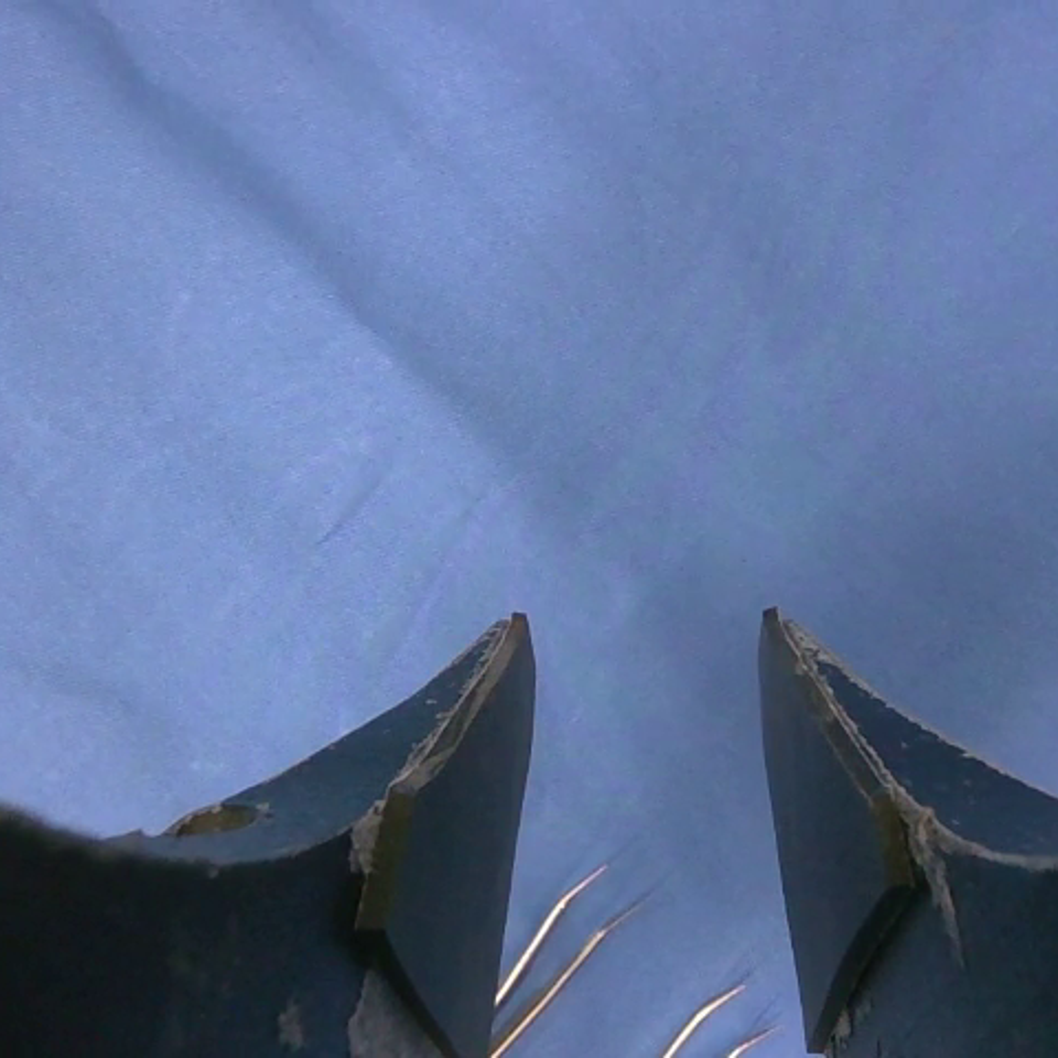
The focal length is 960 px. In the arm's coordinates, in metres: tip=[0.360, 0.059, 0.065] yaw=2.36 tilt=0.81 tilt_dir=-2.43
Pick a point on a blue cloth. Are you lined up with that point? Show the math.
Blue cloth: at (1012, 331)
Where the gripper would land if lowered vertically: (625, 591)
Error right in the picture ~ 0.082 m
Error up in the picture ~ 0.055 m
Picture right, in the arm's axes = (cos(yaw), sin(yaw)) = (cos(2.36), sin(2.36)) = (-0.710, 0.704)
Picture up, in the arm's axes = (-sin(yaw), cos(yaw)) = (-0.704, -0.710)
Move = error right * picture right + error up * picture up = 0.082 * (-0.710, 0.704) + 0.055 * (-0.704, -0.710) = (-0.097, 0.019) m
New position = tip + move = (0.360, 0.059) + (-0.097, 0.019) = (0.263, 0.078) m
Length of the move = sqrt((-0.097)**2 + 0.019**2) = 0.099 m
Lined up (within 0.02 m)? 0.099 >= 0.02, so no
